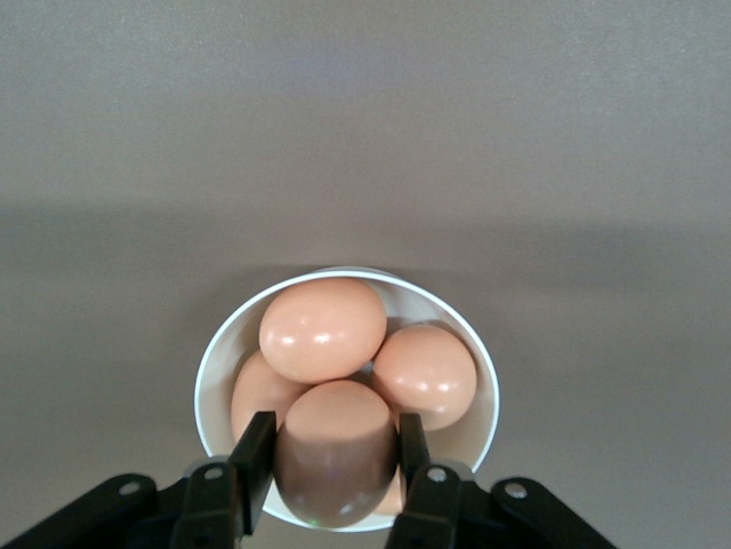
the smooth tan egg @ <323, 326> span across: 4.9 cm
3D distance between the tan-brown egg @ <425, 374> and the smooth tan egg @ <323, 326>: 4.2 cm
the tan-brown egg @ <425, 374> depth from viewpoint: 16.4 cm
